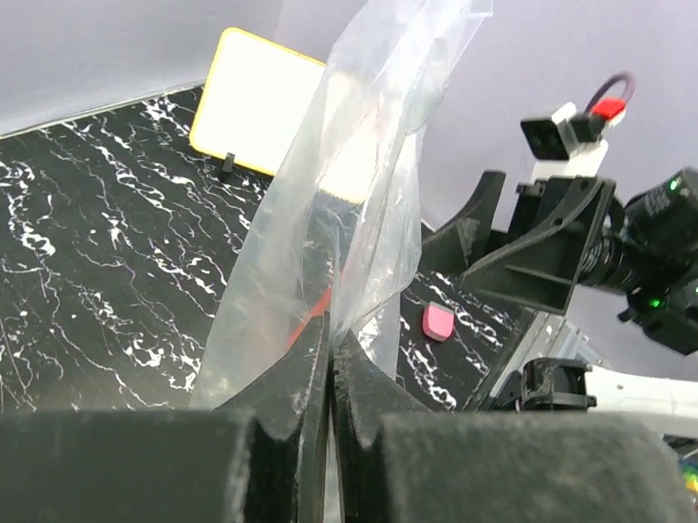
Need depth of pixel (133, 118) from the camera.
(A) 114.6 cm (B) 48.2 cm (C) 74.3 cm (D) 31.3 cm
(C)

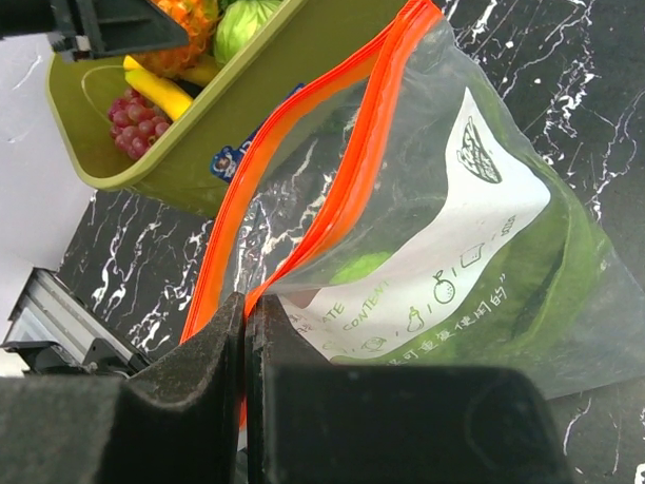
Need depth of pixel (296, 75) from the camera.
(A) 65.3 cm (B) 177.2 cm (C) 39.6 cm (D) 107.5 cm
(C)

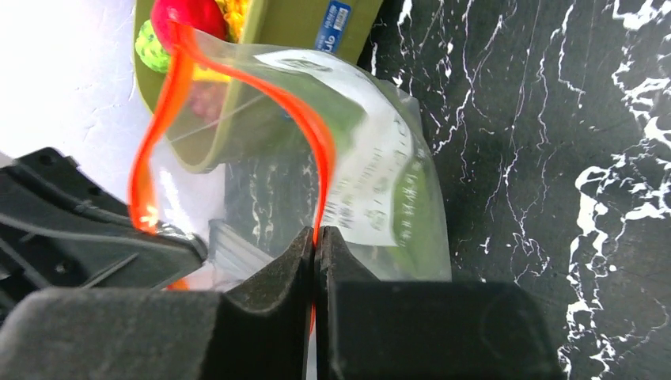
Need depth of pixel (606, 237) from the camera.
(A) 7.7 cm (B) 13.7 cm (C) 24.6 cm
(C)

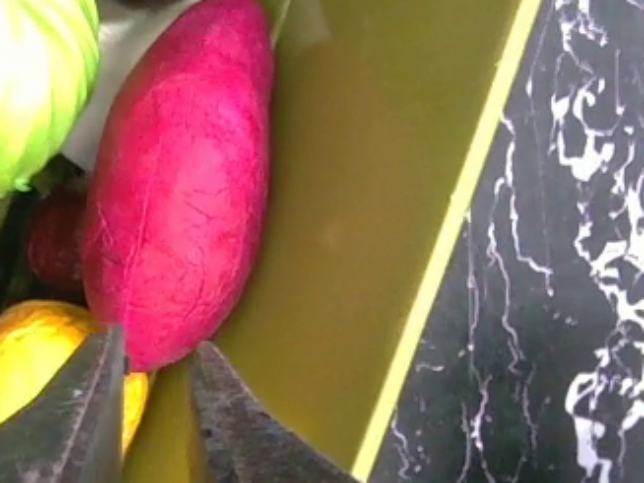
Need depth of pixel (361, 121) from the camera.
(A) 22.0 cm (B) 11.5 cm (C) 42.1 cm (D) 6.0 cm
(A)

